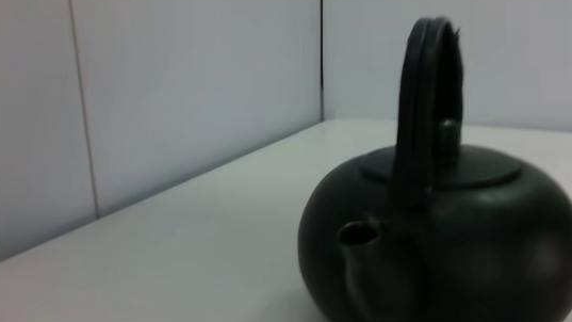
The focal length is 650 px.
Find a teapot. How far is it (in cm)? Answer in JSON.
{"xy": [438, 259], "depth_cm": 26.9}
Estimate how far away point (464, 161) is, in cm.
30.8
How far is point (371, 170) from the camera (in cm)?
31.7
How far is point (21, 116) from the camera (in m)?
0.489
